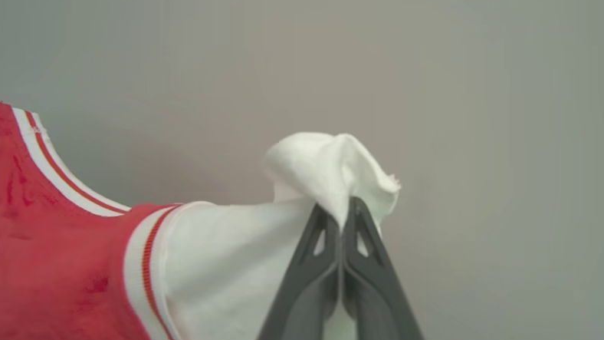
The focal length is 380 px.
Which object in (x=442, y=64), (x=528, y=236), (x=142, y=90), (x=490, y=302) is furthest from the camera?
(x=142, y=90)

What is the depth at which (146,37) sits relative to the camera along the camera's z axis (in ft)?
1.27

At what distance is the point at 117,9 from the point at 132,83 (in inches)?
2.97

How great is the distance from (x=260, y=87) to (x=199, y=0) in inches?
3.67

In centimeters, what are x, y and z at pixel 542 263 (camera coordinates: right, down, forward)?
(21.9, 8.5, 32.6)

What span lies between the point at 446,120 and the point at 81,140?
456mm

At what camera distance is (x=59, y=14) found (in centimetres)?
42.1

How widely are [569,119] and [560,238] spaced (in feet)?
0.36

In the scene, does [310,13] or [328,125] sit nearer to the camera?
[310,13]

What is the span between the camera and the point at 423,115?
0.31 meters

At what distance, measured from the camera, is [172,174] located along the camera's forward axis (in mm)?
466

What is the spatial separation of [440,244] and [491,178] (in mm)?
87

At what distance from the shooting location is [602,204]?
0.28 meters

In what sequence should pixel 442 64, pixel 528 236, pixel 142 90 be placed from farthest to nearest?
pixel 142 90 → pixel 528 236 → pixel 442 64

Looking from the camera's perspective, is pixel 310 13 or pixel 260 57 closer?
pixel 310 13

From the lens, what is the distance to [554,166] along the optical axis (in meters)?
0.28

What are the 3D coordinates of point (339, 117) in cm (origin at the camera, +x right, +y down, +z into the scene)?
(3.4, -4.7, 33.9)

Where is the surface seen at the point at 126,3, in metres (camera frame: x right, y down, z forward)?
(-0.172, -0.163, 0.378)

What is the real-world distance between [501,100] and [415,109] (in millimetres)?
66

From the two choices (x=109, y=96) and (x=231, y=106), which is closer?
(x=231, y=106)

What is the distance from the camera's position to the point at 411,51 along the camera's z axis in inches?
11.37

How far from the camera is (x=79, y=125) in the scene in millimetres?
495

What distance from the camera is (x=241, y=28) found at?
0.34 m
